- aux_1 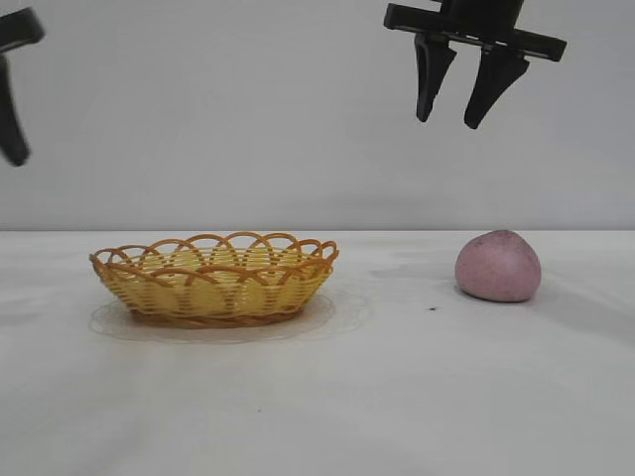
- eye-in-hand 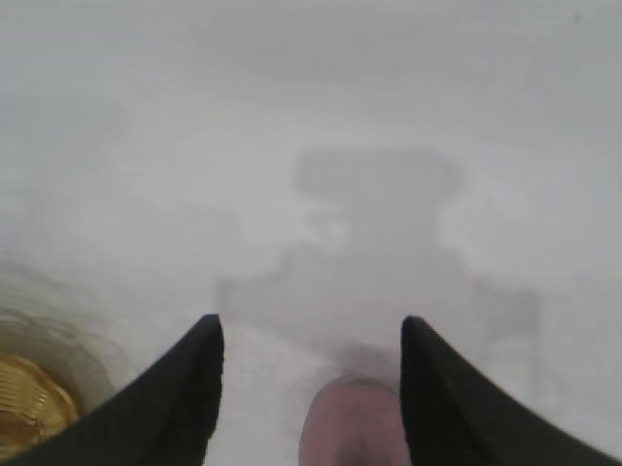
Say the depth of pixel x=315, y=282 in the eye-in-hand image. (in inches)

11.4 inches

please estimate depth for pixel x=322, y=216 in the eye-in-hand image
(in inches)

11.4 inches

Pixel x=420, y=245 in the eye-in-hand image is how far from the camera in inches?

11.1 inches

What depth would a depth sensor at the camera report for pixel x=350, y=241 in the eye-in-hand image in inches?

11.3 inches

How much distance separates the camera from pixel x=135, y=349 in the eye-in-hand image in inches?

12.0 inches

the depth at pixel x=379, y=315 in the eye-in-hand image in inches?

11.2 inches

